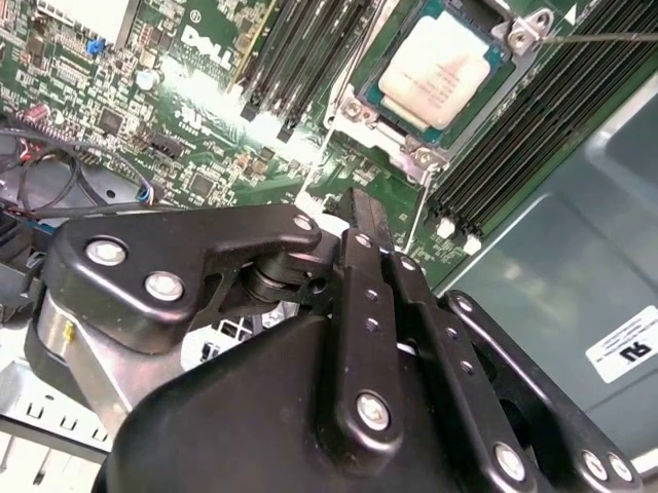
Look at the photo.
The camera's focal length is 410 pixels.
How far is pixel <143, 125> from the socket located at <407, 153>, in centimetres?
14.4
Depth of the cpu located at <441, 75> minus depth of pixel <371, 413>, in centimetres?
13.4
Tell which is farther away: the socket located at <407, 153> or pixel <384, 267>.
socket located at <407, 153>
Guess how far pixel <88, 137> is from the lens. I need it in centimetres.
22.8
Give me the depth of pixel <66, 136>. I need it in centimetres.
22.7
